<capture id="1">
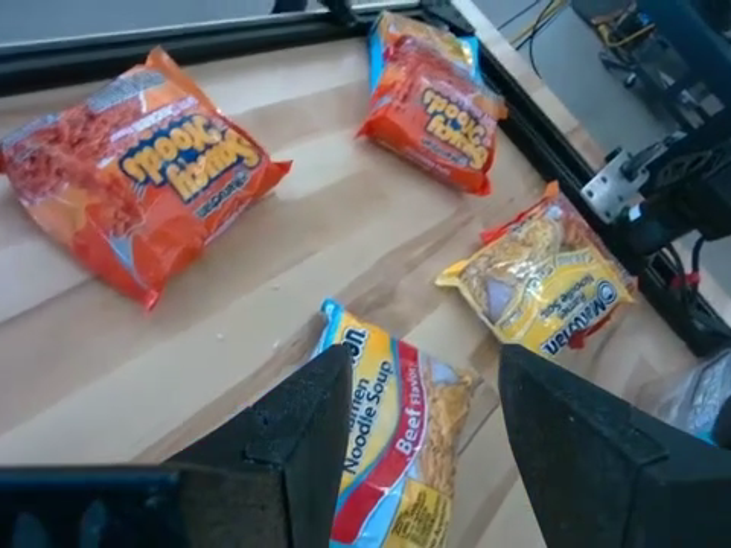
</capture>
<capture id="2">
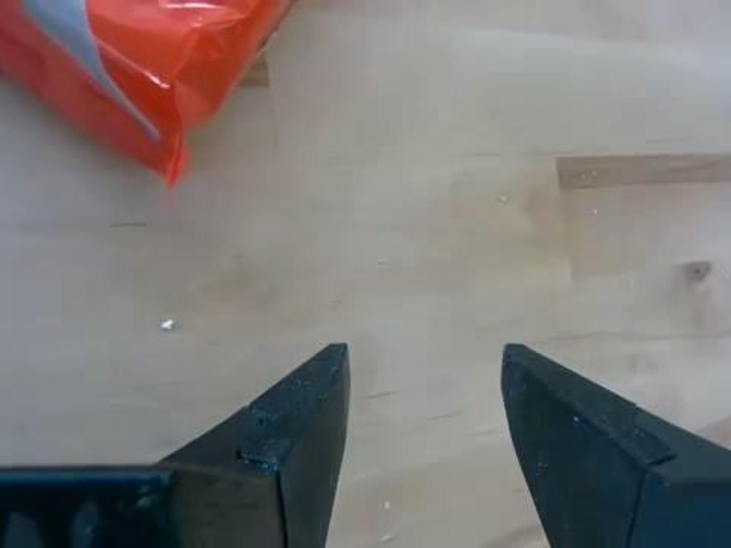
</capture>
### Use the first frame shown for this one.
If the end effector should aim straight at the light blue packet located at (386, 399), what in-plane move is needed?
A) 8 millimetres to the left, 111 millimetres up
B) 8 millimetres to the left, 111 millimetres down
B) 8 millimetres to the left, 111 millimetres down

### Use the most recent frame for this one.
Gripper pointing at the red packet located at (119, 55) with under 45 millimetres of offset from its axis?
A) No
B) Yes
A) No

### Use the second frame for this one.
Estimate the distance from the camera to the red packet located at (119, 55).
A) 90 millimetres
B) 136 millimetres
A) 90 millimetres

